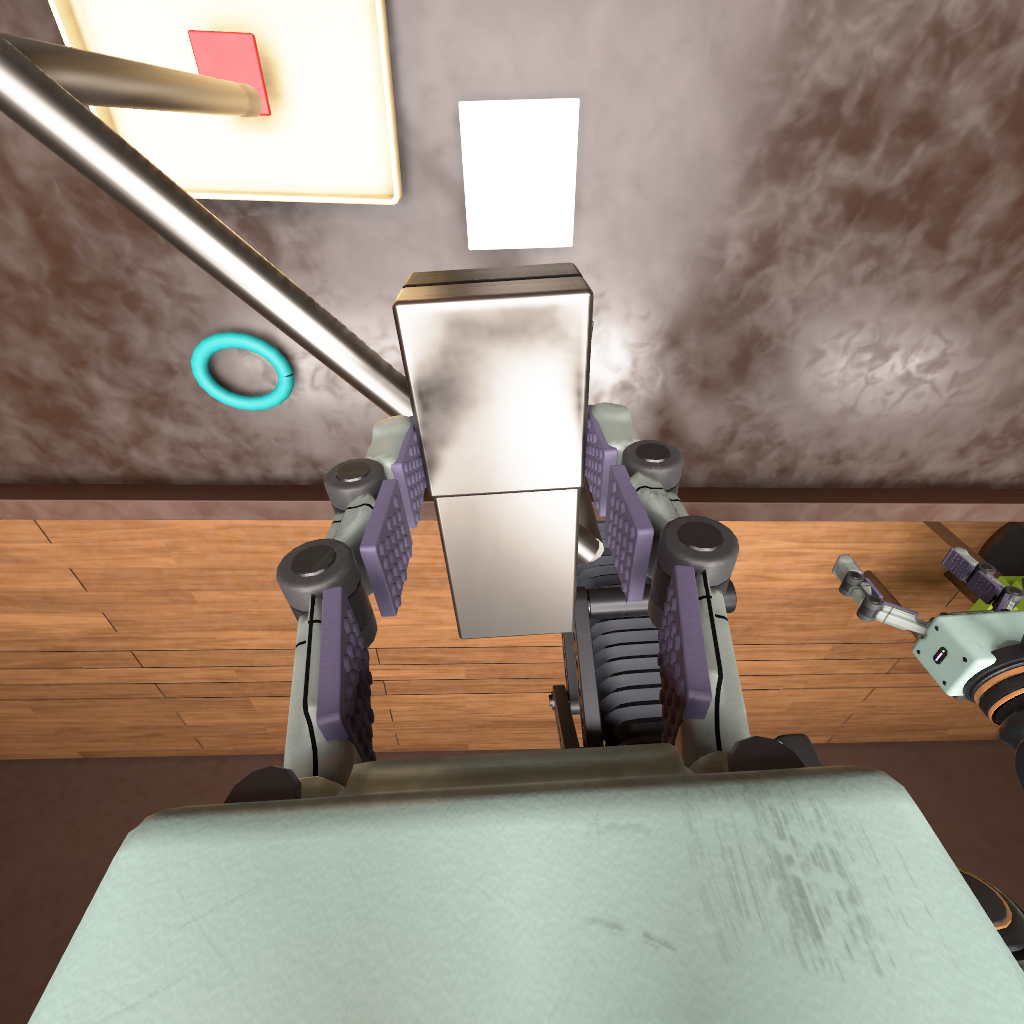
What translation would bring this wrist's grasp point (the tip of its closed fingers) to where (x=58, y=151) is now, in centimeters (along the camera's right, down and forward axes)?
(-15.7, -11.5, 3.1)

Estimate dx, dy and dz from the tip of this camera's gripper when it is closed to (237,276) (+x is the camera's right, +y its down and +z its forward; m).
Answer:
(-0.109, -0.083, 0.056)

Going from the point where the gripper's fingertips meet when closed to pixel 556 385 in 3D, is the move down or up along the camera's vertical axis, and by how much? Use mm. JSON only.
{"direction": "up", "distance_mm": 23}

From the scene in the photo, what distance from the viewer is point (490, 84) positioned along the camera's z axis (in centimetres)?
44.0

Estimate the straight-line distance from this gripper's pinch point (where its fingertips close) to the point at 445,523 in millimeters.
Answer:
39

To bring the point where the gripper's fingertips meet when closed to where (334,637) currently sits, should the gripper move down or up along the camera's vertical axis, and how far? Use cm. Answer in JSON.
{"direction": "down", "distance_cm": 3.3}

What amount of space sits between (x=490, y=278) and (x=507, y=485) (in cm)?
5.9

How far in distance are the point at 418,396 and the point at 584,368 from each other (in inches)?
1.79

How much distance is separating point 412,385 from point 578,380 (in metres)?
0.045

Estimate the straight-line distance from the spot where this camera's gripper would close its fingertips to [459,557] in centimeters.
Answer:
5.1

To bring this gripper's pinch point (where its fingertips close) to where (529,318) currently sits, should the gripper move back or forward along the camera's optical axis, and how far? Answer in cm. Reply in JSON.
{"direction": "back", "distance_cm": 1.9}

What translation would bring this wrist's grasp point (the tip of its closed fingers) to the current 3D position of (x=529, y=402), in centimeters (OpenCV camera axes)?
(0.7, -1.9, -0.5)

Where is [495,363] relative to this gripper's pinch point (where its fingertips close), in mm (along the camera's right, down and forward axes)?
(-2, -27, -12)

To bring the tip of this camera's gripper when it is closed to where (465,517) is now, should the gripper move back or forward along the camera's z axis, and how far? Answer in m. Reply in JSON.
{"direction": "forward", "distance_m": 0.027}

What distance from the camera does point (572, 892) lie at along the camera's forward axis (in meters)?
0.041

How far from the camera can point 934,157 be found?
1.591ft

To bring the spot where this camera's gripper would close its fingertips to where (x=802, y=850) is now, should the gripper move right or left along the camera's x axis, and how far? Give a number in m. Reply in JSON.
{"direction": "right", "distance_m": 0.027}

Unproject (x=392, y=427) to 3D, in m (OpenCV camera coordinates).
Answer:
(-0.034, -0.024, 0.138)

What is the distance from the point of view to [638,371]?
612 millimetres

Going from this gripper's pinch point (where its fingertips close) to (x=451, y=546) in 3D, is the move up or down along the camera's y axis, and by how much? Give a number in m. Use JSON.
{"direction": "down", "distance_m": 0.024}
